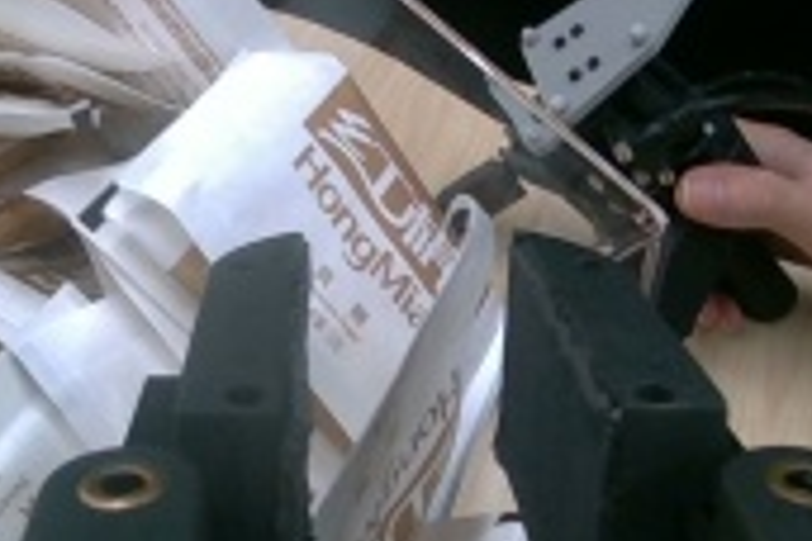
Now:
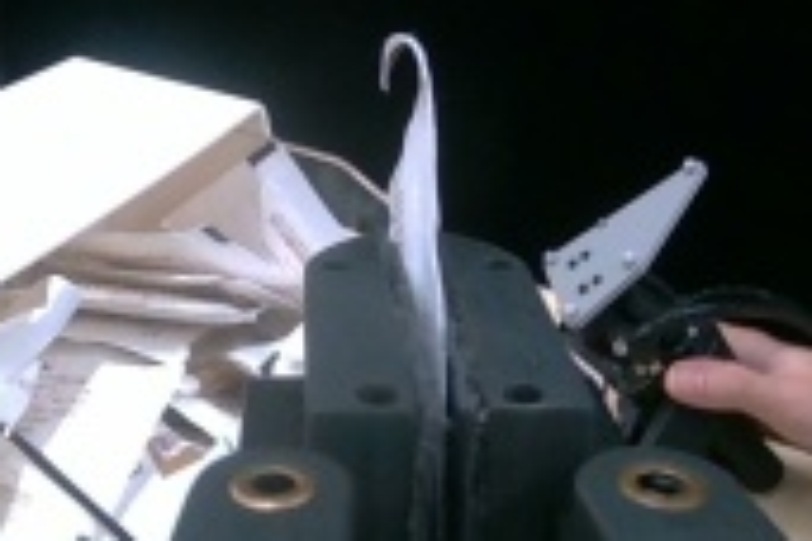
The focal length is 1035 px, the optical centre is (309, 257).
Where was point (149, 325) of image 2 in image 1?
out of view
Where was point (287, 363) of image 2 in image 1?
[130, 201]
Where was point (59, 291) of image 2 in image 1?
out of view
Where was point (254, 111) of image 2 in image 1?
out of view
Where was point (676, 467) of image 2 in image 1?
on the gripper
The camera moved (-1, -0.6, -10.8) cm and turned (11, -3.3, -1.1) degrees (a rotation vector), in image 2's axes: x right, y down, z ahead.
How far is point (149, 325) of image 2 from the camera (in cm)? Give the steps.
Match in image 1: out of view, so can't triangulate
Estimated depth ≈ 26.0 cm
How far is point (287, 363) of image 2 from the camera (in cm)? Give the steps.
Match in image 1: (130, 201)
Lens distortion: small
Corrected for the turn = (130, 201) rotated by (-11, 3.3, 1.1) degrees = (189, 397)
Disparity in x = 189 − 287 = -98 px
Pixels from centre = 189 − 309 = -120 px
Depth = (focal length × move right − pixels from centre × move ahead) / disparity = (1035 × (-1) − (-120) × (-10.8)) / (-98) = (-1035 − 1296) / (-98) = -2331 / (-98) = 23.8 cm
